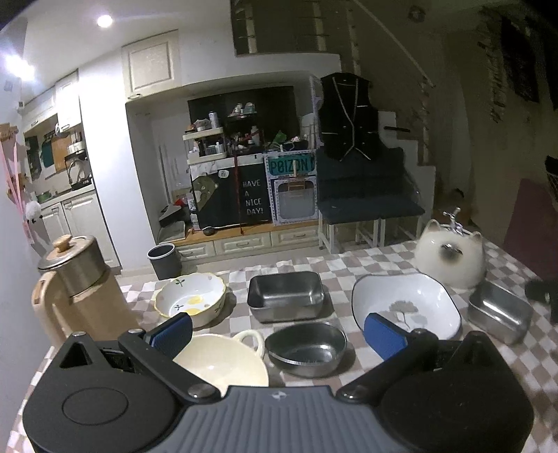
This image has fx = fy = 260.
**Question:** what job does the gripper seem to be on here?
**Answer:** It looks set to pick up or sort the bowls and cups on the checkered surface.

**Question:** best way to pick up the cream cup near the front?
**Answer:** gently by the rim or handle, kept upright

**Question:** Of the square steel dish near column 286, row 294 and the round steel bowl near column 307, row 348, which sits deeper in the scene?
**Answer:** square steel dish

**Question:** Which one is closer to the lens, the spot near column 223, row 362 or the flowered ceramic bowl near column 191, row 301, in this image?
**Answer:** spot near column 223, row 362

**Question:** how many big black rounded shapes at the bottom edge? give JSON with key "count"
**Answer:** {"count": 2}

